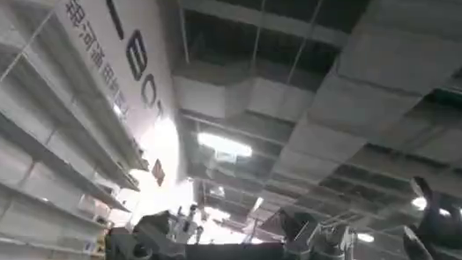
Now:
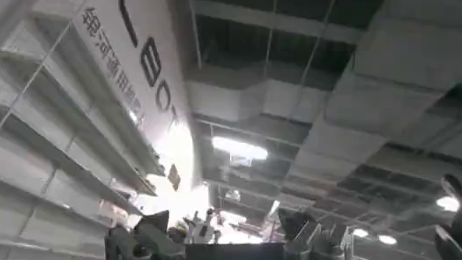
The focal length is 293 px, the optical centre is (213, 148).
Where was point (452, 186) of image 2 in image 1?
[421, 188]
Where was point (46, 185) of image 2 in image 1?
[24, 178]
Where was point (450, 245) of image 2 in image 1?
[417, 245]
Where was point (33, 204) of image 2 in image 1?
[9, 197]
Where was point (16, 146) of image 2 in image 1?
out of view
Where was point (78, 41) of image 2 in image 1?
[61, 31]
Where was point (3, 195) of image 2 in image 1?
out of view
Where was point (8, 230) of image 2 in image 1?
out of view
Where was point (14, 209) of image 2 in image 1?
out of view
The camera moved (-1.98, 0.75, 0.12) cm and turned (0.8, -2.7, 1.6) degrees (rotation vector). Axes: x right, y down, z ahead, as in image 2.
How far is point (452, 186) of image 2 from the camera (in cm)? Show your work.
In image 1: (421, 188)
Lens distortion: small
With the camera's turn undone = (421, 188) rotated by (-0.8, 2.7, -1.6) degrees = (444, 187)
Shift in x = 444 − 452 = -8 px, too small to triangulate
Depth ≈ 84.0 cm
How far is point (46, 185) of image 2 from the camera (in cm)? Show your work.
In image 1: (24, 178)
Lens distortion: small
With the camera's turn undone = (24, 178) rotated by (-0.8, 2.7, -1.6) degrees = (44, 186)
Shift in x = 44 − 46 = -2 px, too small to triangulate
Depth ≈ 234.8 cm
